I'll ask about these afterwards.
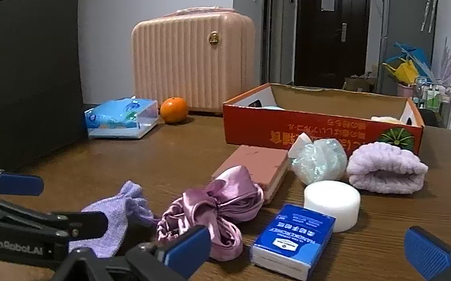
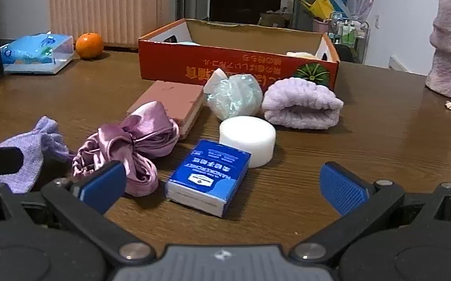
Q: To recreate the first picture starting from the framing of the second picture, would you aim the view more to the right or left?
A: Left
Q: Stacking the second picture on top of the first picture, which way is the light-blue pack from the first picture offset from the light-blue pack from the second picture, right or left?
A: Right
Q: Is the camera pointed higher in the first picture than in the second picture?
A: Yes
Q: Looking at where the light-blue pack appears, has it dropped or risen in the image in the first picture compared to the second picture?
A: Dropped
